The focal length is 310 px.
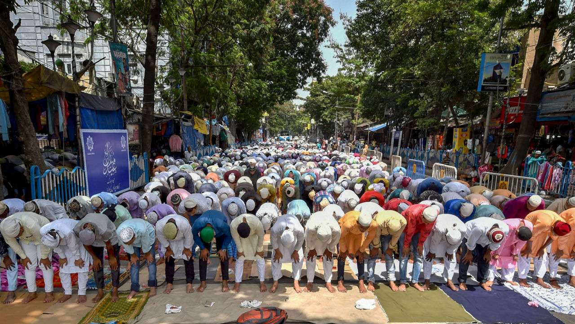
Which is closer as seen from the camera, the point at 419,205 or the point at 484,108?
the point at 419,205

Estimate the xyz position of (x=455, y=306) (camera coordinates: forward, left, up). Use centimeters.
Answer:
(439, -236, -203)

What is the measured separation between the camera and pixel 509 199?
5598mm

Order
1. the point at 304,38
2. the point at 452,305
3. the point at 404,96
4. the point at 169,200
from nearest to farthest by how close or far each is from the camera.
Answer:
1. the point at 452,305
2. the point at 169,200
3. the point at 404,96
4. the point at 304,38

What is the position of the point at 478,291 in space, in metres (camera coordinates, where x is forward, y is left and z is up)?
(4.78, -2.93, -1.98)

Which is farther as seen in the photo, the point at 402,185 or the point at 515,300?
the point at 402,185

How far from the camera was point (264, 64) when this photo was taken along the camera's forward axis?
17953 mm

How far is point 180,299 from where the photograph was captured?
4.50 metres

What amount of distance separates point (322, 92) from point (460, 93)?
94.4ft

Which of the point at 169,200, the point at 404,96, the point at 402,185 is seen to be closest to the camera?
the point at 169,200

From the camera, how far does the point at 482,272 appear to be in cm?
488

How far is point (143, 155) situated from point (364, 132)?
112 ft

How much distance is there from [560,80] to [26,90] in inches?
746

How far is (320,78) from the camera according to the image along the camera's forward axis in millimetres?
26094

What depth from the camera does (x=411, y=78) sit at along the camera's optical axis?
1997 cm

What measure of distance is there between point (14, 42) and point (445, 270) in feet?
29.4

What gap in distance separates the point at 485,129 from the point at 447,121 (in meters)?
5.25

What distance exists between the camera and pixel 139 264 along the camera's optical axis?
4.61 meters

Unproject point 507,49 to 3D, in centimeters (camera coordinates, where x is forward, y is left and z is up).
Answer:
(1334, -940, 479)

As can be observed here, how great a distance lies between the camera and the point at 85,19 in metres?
11.9

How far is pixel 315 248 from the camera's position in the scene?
4.66 meters

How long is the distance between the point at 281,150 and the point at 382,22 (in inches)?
451

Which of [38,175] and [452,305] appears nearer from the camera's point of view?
[452,305]
